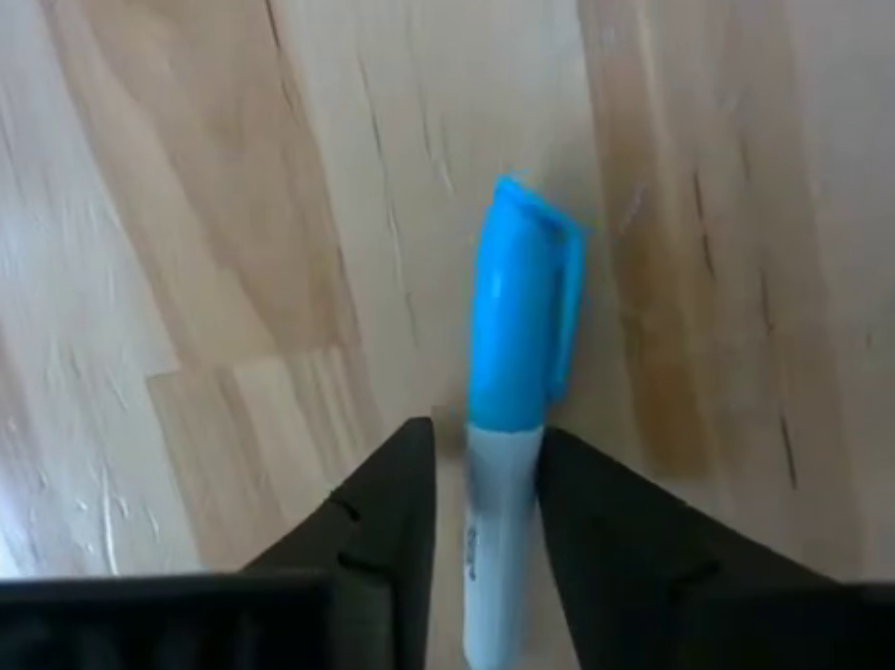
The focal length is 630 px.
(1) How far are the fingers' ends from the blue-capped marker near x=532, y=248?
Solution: 3.7 cm
